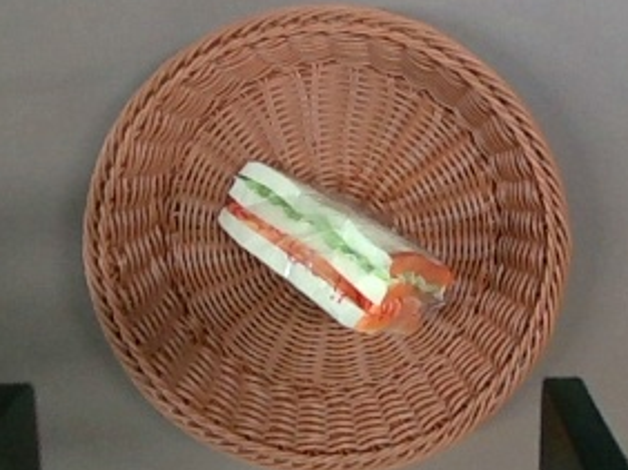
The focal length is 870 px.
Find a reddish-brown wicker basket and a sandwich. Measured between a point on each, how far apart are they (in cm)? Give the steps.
Reddish-brown wicker basket: pixel (157, 328), depth ≈ 54.6 cm
Sandwich: pixel (332, 250), depth ≈ 47.0 cm
Difference in the image plane ≈ 13.3 cm
Depth difference = 54.6 - 47.0 = 7.6 cm
Straight-line distance = √(difference in the image plane² + depth difference²) = √(13.3² + 7.6²) = 15.3 cm
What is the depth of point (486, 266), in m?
0.568
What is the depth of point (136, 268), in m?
0.541
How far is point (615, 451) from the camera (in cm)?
12.2
